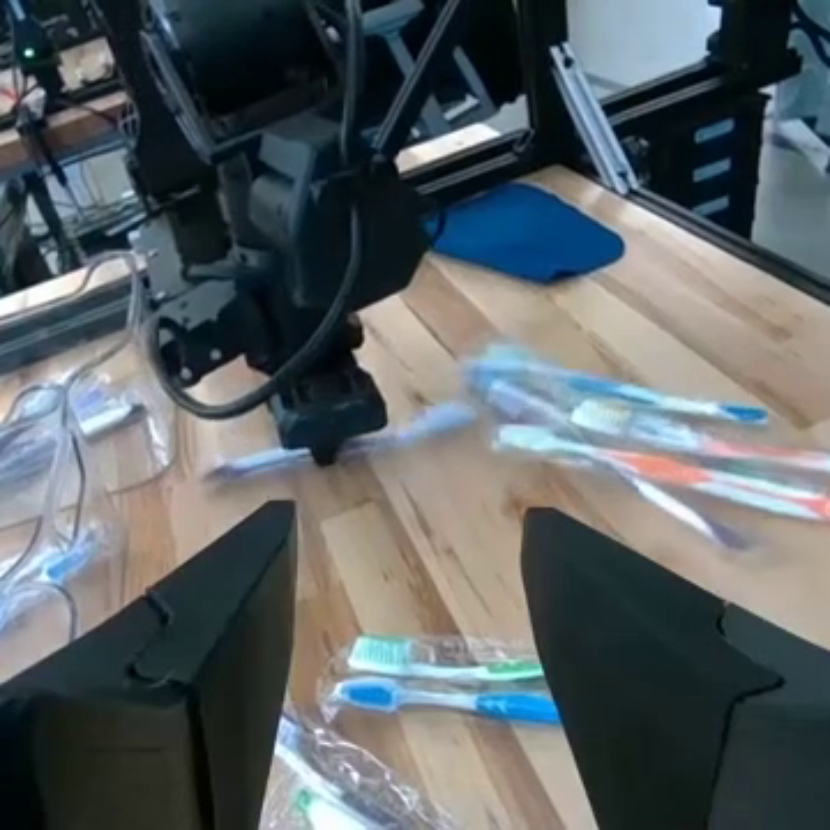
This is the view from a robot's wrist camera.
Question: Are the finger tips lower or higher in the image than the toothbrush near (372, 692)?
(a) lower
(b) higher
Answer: b

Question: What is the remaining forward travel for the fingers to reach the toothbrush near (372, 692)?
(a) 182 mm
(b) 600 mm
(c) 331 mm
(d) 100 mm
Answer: a

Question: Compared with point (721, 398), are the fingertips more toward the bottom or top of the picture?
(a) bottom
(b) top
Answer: a

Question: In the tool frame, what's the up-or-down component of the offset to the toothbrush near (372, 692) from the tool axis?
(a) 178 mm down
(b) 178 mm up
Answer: a

